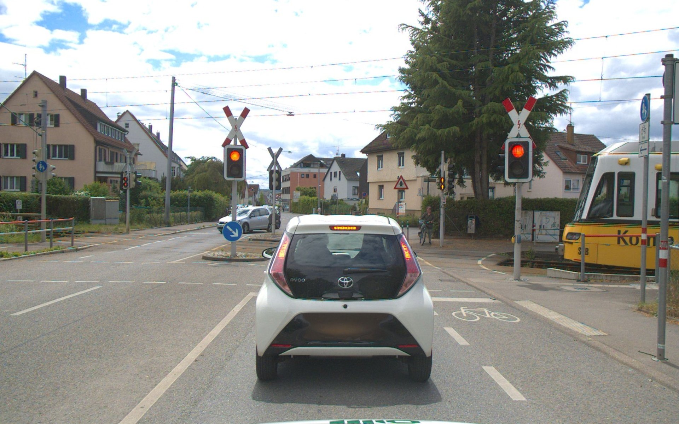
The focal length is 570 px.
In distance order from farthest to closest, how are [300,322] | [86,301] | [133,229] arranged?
[133,229]
[86,301]
[300,322]

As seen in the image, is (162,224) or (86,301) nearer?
(86,301)

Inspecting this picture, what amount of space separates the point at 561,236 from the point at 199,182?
5919 cm

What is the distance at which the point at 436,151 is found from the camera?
28582 mm

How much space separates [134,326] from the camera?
24.1 ft

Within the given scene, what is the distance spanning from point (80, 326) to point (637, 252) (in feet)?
45.5

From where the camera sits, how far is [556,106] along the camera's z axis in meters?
25.6

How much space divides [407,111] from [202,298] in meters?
19.1

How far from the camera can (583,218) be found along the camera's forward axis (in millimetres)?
15957

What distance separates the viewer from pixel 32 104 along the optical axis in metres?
52.7

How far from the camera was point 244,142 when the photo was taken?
17258 mm

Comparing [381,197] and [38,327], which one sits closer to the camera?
[38,327]

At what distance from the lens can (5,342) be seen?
6.41 meters

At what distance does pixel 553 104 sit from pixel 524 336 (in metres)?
20.6

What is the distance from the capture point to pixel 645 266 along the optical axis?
1533 centimetres

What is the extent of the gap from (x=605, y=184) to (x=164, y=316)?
12.6m

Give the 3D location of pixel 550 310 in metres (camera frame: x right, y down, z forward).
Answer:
(3.27, 1.56, 9.11)

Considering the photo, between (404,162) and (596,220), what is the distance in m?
36.7

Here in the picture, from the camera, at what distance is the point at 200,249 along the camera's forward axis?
21.6m

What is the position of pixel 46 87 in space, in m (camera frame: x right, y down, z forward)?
(-27.60, -10.70, 52.73)

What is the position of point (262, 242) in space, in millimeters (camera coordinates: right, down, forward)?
(-3755, 1493, 26096)

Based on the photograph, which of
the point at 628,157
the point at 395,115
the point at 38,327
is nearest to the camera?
the point at 38,327

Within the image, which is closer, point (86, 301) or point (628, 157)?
point (86, 301)
